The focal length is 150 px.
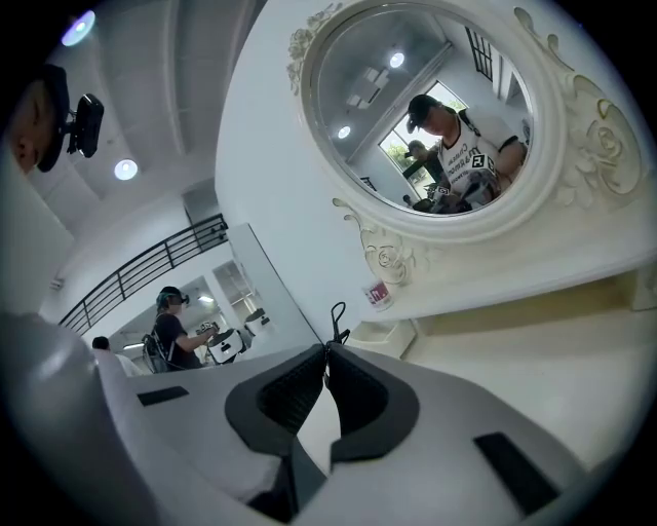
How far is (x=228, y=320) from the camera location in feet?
9.085

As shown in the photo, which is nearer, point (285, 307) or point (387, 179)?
point (387, 179)

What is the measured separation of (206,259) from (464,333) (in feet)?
13.090

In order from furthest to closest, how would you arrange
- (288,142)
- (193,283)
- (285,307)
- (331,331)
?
(193,283) > (285,307) > (331,331) > (288,142)

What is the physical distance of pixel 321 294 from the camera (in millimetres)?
953

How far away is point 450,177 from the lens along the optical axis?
23.0cm

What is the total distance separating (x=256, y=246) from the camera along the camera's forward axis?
1.519 meters

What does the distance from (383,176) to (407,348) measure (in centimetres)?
40.4

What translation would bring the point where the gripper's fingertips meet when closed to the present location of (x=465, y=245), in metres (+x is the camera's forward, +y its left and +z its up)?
(0.137, -0.273, 0.092)

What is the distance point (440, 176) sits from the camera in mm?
242

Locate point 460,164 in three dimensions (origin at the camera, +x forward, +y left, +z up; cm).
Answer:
(20.4, -24.1, 18.4)

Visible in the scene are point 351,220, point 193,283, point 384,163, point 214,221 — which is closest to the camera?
point 384,163

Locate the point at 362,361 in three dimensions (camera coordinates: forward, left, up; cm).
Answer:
(7.7, -1.9, -5.3)

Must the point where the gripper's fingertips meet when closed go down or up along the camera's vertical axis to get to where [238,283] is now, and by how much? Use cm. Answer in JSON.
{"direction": "down", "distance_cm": 33.8}

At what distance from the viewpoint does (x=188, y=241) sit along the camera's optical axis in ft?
9.665

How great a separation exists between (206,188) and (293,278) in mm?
4560

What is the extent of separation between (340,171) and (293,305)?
1.353 m

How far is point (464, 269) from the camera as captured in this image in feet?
0.851

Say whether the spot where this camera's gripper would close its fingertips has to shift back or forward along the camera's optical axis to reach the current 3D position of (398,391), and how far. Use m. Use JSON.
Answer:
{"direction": "back", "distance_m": 0.057}

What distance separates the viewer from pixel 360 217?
406 mm

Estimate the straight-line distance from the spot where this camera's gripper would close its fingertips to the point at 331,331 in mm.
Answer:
1151

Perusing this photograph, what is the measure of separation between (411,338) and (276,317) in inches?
53.04

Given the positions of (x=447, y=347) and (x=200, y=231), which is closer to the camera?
(x=447, y=347)

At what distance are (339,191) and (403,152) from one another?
0.194 metres

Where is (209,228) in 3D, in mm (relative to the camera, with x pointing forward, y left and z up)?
(3235, 2920, 902)

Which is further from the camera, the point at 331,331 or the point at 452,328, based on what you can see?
the point at 331,331

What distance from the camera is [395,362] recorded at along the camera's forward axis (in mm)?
76
